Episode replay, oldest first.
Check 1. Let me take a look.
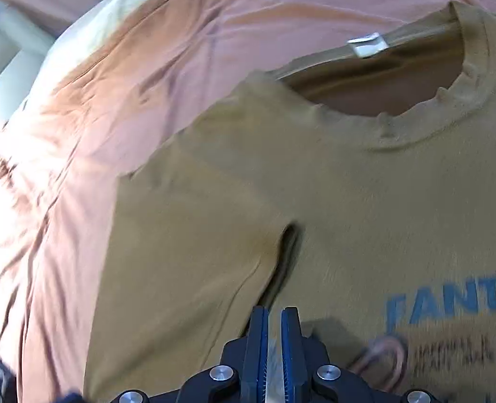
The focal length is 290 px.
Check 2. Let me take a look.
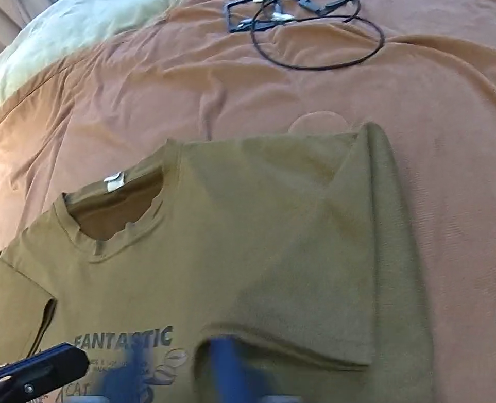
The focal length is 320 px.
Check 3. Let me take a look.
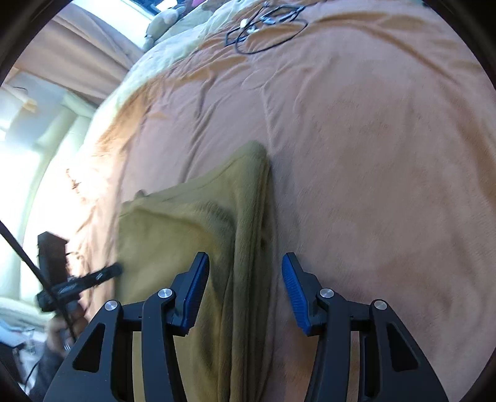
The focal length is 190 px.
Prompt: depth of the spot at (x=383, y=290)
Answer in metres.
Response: 0.119 m

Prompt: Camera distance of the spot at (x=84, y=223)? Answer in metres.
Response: 0.730 m

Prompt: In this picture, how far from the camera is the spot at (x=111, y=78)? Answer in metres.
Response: 0.923 m

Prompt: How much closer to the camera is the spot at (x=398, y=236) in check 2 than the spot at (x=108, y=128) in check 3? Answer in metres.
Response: 0.524 m

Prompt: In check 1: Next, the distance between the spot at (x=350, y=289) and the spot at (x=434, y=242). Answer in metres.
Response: 0.047 m

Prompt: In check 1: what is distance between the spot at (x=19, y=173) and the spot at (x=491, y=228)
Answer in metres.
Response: 0.940 m

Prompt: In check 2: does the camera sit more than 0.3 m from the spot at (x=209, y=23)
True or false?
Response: true

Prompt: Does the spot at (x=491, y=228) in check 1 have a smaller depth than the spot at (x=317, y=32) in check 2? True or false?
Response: true

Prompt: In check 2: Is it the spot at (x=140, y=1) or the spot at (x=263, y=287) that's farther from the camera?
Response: the spot at (x=140, y=1)

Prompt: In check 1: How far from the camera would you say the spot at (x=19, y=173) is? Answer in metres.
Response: 0.660 m

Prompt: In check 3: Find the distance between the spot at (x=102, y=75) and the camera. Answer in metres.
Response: 0.878 m

